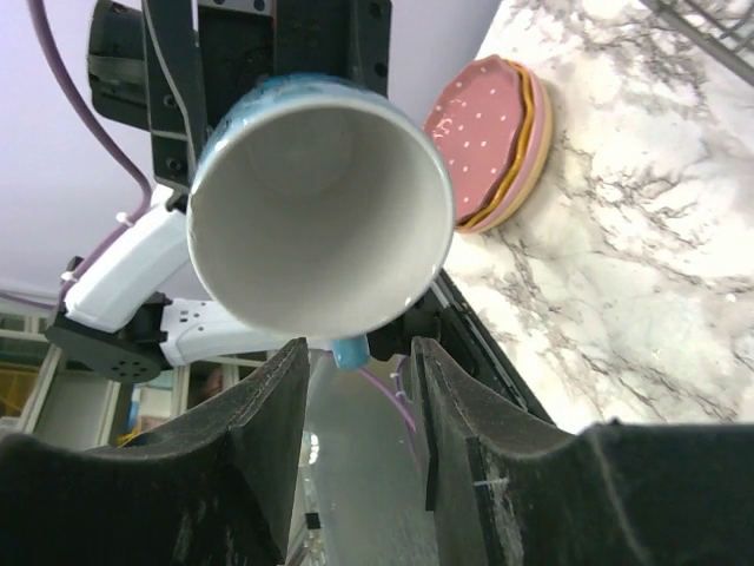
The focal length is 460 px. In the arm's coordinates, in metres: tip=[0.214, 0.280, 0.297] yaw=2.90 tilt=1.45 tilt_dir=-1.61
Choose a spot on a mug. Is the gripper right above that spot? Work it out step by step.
Mug: pixel (321, 215)
Going straight down, the gripper lands: right of the image
Gap right in the image ≈ -0.025 m
Gap up in the image ≈ 0.065 m
Image right, in the arm's axes = (cos(yaw), sin(yaw)) = (cos(2.90), sin(2.90)) = (-0.971, 0.239)
Image up, in the arm's axes = (-sin(yaw), cos(yaw)) = (-0.239, -0.971)
Move = gap right * image right + gap up * image up = -0.025 * (-0.971, 0.239) + 0.065 * (-0.239, -0.971) = (0.009, -0.069) m
Target = tip + move = (0.214, 0.280) + (0.009, -0.069) = (0.223, 0.211) m
Length of the move = sqrt(0.009^2 + (-0.069)^2) = 0.070 m
Lined up (within 0.02 m)? 0.070 >= 0.02, so no
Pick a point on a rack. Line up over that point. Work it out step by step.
Rack: pixel (723, 32)
Going straight down, the gripper lands: right of the image
Gap right in the image ≈ 0.062 m, ignoring height (the point only appears left of the landing spot because of the viewpoint)
Gap up in the image ≈ 0.275 m
Image right, in the arm's axes = (cos(yaw), sin(yaw)) = (cos(2.90), sin(2.90)) = (-0.971, 0.239)
Image up, in the arm's axes = (-sin(yaw), cos(yaw)) = (-0.239, -0.971)
Move = gap right * image right + gap up * image up = 0.062 * (-0.971, 0.239) + 0.275 * (-0.239, -0.971) = (-0.126, -0.252) m
Target = tip + move = (0.214, 0.280) + (-0.126, -0.252) = (0.088, 0.028) m
Length of the move = sqrt((-0.126)^2 + (-0.252)^2) = 0.282 m
Lined up before moving (within 0.02 m)? 0.282 >= 0.02, so no
